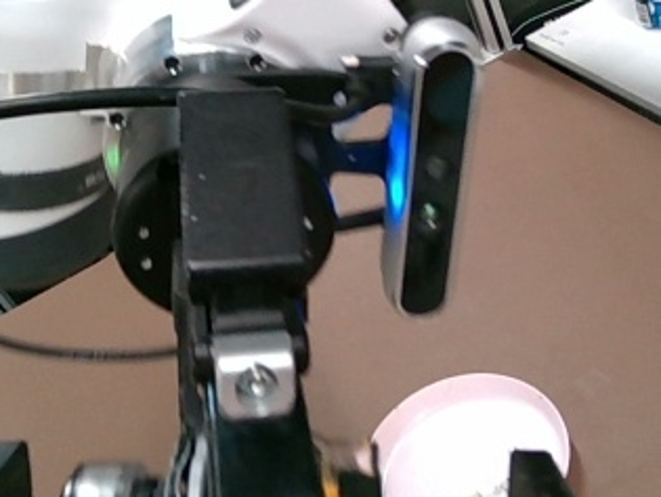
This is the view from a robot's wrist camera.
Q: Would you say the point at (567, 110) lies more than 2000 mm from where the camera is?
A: no
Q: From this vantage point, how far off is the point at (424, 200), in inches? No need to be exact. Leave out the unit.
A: 10
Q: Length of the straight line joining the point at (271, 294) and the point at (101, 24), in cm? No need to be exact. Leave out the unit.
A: 16
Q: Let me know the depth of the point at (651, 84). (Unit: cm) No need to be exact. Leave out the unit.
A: 101
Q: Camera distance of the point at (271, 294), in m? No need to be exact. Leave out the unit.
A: 0.20
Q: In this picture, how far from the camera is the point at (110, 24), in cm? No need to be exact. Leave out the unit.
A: 30
